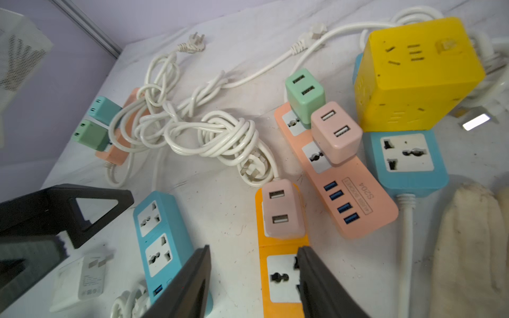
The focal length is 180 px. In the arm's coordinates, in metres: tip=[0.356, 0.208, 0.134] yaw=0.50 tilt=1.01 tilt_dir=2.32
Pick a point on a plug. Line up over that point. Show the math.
Plug: pixel (336, 131)
Where the gripper would land: (286, 258)
Gap right in the image ≈ 0.060 m
Gap up in the image ≈ 0.086 m
Image right, in the arm's axes = (cos(yaw), sin(yaw)) = (cos(0.50), sin(0.50)) = (0.878, 0.479)
Image up, in the arm's axes = (-sin(yaw), cos(yaw)) = (-0.479, 0.878)
Move = gap right × image right + gap up × image up = 0.060 × (0.878, 0.479) + 0.086 × (-0.479, 0.878) = (0.011, 0.104) m
Goal = tip + move = (0.356, 0.208) + (0.011, 0.104) = (0.367, 0.312) m
Length of the move = √(0.011² + 0.104²) = 0.105 m
Already lined up (within 0.02 m)? 0.105 ≥ 0.02, so no
